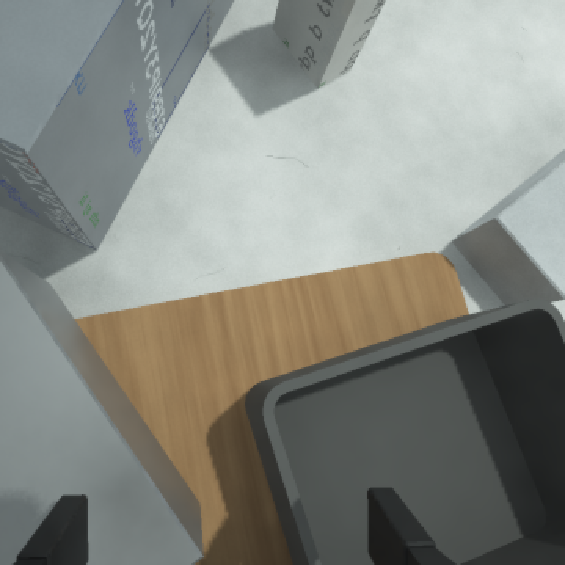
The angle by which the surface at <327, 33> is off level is 90 deg.
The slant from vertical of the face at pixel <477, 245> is 0 deg.
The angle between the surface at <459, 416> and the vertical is 90 deg.
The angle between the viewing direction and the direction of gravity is 16 deg.
